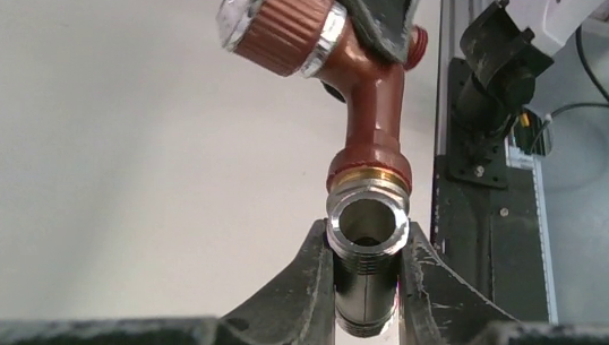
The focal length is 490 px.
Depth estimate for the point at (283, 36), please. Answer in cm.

Somewhere near 16.2 cm.

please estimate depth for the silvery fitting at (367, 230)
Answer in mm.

It's about 132 mm away.

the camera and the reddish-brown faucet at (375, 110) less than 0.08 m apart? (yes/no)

no

